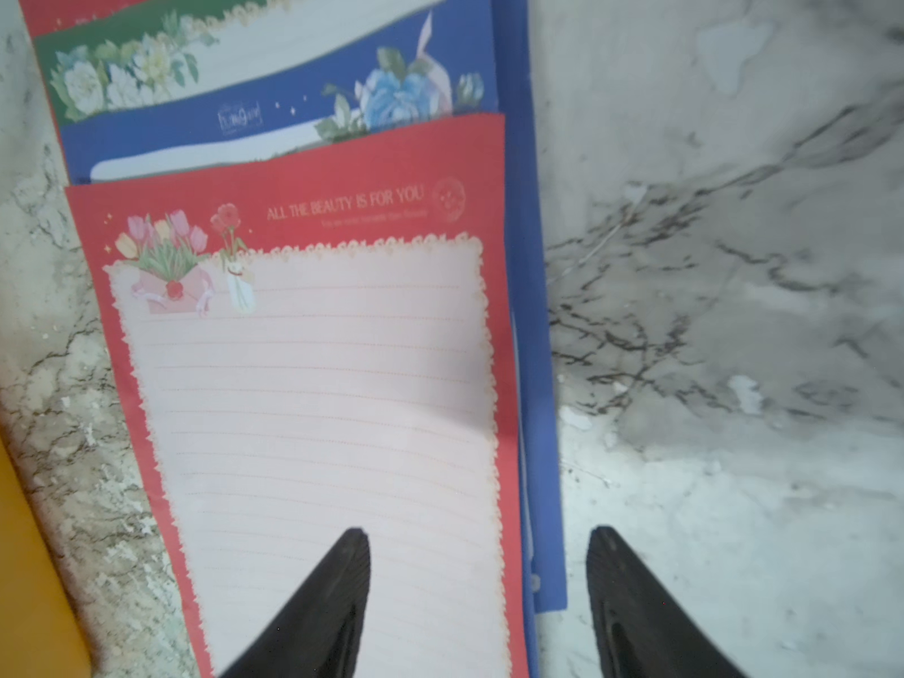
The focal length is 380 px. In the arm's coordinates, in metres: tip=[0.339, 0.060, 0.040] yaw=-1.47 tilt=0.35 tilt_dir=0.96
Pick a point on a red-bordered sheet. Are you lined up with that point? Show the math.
Red-bordered sheet: at (304, 381)
Going straight down, the gripper lands at: (496, 480)
Error right in the image ≈ -0.073 m
Error up in the image ≈ 0.023 m
Image right, in the arm's axes = (cos(yaw), sin(yaw)) = (cos(-1.47), sin(-1.47)) = (0.101, -0.995)
Image up, in the arm's axes = (-sin(yaw), cos(yaw)) = (0.995, 0.101)
Move = error right × image right + error up × image up = -0.073 × (0.101, -0.995) + 0.023 × (0.995, 0.101) = (0.016, 0.075) m
Target = tip + move = (0.339, 0.060) + (0.016, 0.075) = (0.355, 0.135) m
Distance to move = √(0.016² + 0.075²) = 0.077 m
Lined up (within 0.02 m)? 0.077 ≥ 0.02, so no
